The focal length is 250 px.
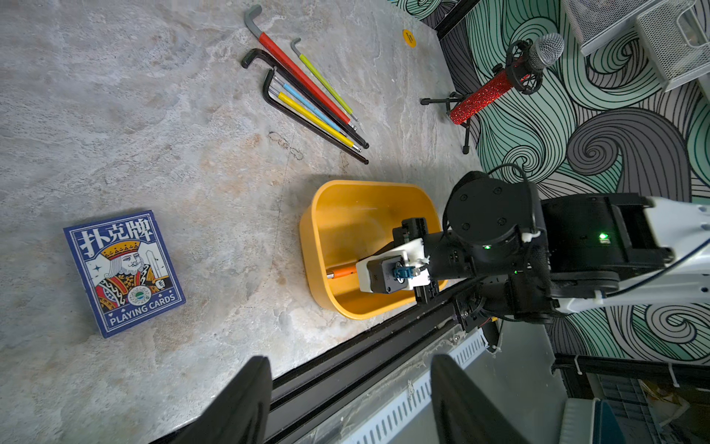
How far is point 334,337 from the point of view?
334 mm

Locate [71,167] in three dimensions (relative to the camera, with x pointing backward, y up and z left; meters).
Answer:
(-0.227, 0.051, 0.256)

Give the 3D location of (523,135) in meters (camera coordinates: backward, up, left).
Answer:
(-0.707, 0.242, -0.494)

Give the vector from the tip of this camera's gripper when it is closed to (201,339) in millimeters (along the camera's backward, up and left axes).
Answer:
(-155, -57, 151)

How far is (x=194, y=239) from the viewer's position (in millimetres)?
269

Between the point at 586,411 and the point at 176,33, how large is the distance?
1.09 meters

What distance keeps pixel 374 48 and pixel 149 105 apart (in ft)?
1.57

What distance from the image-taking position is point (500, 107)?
73.6 centimetres

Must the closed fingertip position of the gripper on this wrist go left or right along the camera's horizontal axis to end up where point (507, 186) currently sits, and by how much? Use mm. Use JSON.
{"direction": "right", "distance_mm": 139}

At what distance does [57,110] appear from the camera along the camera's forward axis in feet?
0.76

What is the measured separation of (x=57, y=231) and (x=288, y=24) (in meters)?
0.43

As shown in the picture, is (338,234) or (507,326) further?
(507,326)

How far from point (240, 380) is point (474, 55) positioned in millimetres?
965

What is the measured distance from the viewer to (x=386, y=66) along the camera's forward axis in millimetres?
581

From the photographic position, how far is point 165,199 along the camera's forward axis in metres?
0.26

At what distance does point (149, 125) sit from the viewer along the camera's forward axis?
10.71 inches

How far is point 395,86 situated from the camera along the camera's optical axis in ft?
1.90

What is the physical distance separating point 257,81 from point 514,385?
75.2 cm

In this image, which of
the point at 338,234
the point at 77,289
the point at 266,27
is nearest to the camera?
the point at 77,289

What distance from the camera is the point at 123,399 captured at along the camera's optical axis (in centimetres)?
20.9

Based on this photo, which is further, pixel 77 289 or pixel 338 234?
pixel 338 234

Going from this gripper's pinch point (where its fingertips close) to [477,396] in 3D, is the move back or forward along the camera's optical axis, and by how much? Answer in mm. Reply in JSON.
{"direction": "back", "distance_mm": 24}

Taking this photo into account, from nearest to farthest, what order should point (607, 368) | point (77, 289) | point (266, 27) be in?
point (77, 289)
point (266, 27)
point (607, 368)

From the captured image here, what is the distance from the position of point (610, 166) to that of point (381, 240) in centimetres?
61.9

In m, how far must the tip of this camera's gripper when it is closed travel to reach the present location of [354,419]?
0.29

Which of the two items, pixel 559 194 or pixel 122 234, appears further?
pixel 559 194

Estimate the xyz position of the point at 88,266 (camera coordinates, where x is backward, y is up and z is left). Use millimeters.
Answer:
(-202, -30, 214)
